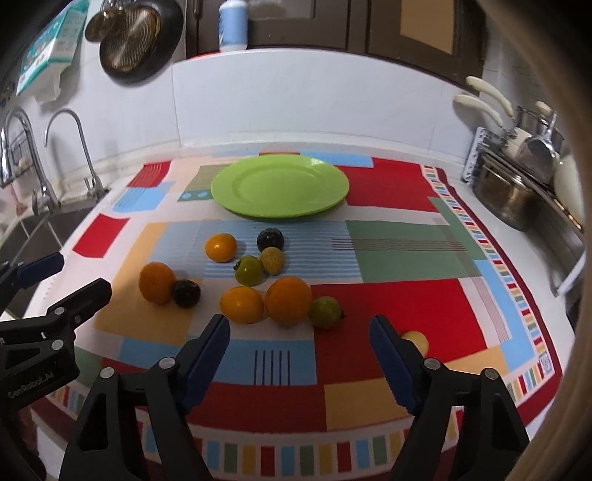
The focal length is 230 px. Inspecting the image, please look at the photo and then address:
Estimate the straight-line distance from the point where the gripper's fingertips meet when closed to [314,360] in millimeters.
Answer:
65

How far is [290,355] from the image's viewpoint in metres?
0.173

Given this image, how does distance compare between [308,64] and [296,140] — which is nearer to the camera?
[308,64]

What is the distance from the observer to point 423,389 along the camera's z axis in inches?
2.37

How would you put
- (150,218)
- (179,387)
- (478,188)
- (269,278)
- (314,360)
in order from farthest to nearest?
(478,188), (150,218), (269,278), (314,360), (179,387)

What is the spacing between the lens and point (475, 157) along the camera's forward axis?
0.410 meters

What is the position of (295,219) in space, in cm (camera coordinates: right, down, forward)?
(-0.6, -4.7, 30.3)

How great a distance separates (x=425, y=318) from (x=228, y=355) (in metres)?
0.189

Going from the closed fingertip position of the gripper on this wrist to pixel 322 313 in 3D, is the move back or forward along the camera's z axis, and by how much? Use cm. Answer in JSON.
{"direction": "forward", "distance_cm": 5.0}

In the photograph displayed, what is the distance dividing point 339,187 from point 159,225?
0.280 metres

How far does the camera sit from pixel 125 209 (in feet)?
1.049

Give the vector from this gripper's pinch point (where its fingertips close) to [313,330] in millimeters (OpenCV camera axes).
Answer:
(11, 29, 61)

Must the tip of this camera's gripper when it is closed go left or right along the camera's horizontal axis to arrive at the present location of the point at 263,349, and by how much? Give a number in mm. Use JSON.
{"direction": "left", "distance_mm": 30}

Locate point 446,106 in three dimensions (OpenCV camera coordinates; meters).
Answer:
(0.342, -0.346, 0.365)

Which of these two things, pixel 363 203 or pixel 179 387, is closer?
pixel 179 387

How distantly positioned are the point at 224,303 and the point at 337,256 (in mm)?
136

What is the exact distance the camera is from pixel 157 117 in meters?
0.369

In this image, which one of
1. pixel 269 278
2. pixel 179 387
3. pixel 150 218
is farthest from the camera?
pixel 150 218

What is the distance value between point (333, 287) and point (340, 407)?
117 mm

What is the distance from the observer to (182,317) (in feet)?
0.622

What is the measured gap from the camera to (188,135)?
0.415 meters

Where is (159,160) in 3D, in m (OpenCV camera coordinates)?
(-0.328, -0.221, 0.428)

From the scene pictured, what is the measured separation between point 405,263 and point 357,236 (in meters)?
0.070

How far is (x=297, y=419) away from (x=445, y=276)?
229 millimetres

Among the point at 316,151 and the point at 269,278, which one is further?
the point at 316,151

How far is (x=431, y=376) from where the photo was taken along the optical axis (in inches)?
2.45

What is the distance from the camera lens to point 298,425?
0.131m
